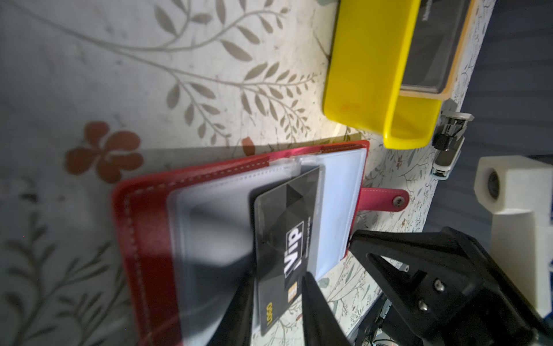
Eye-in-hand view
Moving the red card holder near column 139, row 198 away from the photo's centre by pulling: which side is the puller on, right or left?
left
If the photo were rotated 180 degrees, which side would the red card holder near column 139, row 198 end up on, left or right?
right
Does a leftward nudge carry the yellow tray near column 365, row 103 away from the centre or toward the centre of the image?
toward the centre
